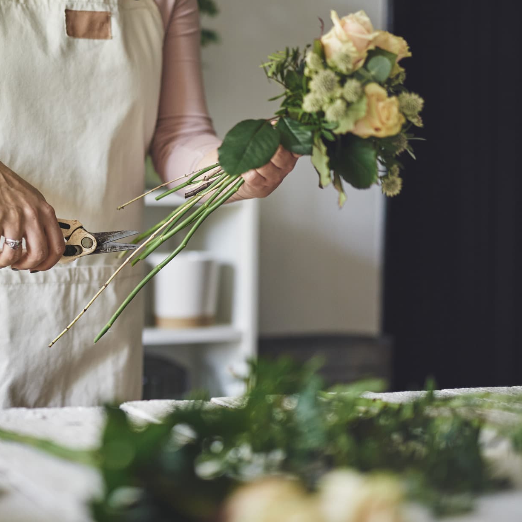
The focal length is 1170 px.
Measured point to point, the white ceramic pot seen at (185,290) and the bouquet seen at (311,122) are 1.01 m apart.
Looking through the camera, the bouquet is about 1.06 m away.
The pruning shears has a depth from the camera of 1.25 m.
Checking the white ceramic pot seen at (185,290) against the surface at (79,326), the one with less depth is the surface at (79,326).
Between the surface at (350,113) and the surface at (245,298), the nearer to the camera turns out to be the surface at (350,113).
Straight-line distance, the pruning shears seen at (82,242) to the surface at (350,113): 0.35 m.
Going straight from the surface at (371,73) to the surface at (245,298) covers 1.08 m.
